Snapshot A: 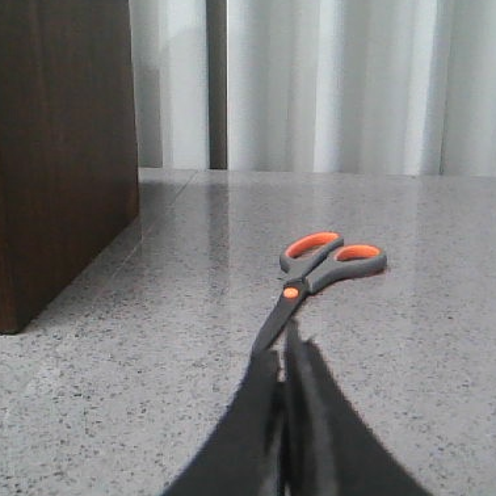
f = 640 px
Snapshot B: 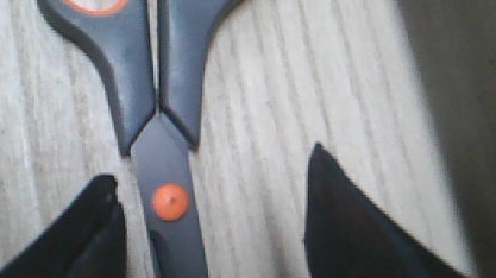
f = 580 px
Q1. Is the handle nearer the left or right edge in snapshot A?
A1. right

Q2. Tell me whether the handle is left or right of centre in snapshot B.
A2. left

